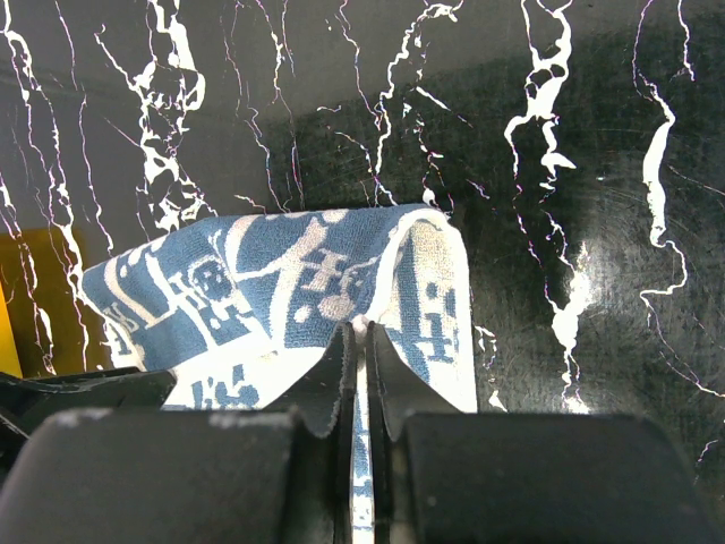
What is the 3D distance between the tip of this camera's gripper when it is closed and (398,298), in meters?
0.076

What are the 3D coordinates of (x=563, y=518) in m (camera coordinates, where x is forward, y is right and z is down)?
(0.029, 0.013, 0.016)

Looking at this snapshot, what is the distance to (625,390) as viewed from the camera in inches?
7.63

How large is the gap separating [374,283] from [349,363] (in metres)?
0.075

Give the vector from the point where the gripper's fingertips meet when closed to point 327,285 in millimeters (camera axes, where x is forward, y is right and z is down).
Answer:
(47, -16, -16)

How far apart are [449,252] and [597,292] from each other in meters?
0.067

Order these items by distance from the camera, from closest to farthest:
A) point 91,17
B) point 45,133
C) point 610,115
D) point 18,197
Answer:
point 610,115 < point 91,17 < point 45,133 < point 18,197

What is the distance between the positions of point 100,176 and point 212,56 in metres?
0.117

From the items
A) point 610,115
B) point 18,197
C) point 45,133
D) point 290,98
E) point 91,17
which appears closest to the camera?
point 610,115

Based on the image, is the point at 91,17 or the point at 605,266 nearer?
the point at 605,266

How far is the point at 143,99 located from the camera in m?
0.265

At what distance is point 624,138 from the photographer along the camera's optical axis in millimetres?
177

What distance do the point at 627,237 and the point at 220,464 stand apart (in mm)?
194

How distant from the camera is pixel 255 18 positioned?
0.746 ft

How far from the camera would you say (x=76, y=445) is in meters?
0.033

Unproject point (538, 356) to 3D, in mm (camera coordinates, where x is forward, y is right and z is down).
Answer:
(206, 80, 37)

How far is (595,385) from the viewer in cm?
19.8

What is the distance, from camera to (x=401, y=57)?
20.3 centimetres

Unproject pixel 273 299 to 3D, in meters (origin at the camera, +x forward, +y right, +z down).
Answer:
(0.208, -0.044, 0.011)

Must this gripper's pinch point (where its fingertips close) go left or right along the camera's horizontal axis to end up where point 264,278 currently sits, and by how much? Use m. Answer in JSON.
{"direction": "left", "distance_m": 0.047}

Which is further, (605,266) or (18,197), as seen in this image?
(18,197)

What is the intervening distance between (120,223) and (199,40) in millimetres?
128

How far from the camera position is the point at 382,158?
21.6 cm

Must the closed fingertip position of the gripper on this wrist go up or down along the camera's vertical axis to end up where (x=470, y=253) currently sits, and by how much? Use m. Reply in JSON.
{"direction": "up", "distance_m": 0.030}

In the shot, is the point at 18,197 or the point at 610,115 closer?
the point at 610,115

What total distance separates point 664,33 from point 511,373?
0.152 metres

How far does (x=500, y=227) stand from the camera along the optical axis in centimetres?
20.1
